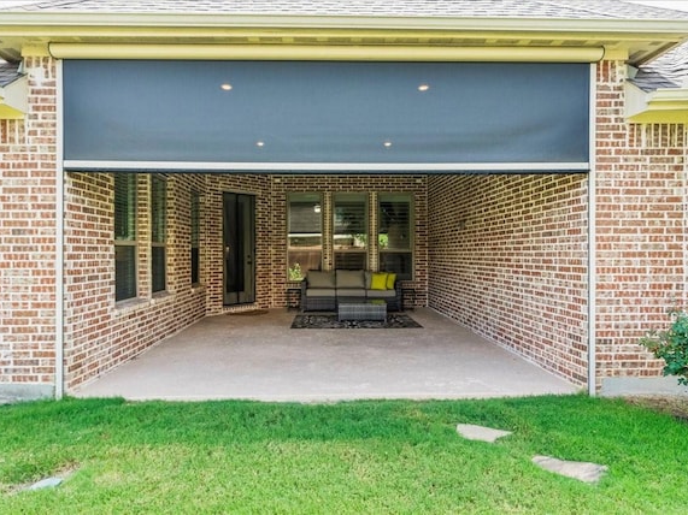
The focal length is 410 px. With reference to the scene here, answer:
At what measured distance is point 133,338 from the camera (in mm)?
5045

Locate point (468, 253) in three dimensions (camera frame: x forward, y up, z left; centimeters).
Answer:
(736, 7, -218)

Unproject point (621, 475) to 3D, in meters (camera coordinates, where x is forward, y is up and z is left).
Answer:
(2.59, -1.34, -1.69)

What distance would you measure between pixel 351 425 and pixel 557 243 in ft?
9.89

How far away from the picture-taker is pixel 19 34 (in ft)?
11.4

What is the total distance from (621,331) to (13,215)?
5.83m

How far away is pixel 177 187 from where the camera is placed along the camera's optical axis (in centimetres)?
682

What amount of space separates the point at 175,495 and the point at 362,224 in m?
8.41

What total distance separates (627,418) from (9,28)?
20.1ft

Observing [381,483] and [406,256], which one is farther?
[406,256]

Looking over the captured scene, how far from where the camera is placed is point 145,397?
12.4 feet

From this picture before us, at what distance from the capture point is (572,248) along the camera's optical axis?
14.1 ft

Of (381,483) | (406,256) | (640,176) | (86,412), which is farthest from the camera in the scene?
(406,256)

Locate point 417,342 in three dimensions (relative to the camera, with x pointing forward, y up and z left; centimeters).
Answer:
(608, -124, -107)

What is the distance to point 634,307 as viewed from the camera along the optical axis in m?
4.08

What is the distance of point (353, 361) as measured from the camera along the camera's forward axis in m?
4.99

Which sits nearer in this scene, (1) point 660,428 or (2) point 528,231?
(1) point 660,428

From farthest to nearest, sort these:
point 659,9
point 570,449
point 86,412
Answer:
point 659,9 > point 86,412 > point 570,449

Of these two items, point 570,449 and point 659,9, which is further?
point 659,9

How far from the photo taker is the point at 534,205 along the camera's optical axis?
5.04 metres

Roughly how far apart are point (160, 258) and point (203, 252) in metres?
2.06

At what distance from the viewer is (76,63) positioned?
375 cm

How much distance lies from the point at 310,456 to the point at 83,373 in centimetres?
269
